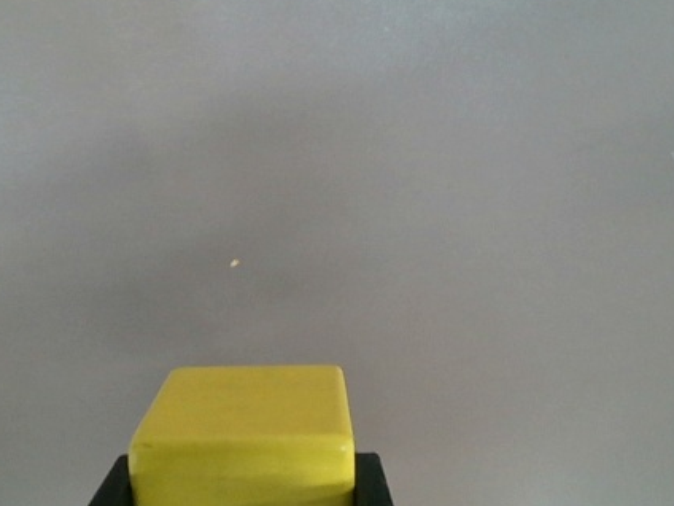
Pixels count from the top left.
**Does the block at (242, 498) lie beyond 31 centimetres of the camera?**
no

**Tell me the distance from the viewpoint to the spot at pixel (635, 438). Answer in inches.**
19.8 inches

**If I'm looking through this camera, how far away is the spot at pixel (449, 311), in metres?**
0.467 metres

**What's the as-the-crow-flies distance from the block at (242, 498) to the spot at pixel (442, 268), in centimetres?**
33.6 centimetres

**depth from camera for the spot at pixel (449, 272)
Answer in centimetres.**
45.6 centimetres

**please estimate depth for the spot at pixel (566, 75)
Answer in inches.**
16.2 inches

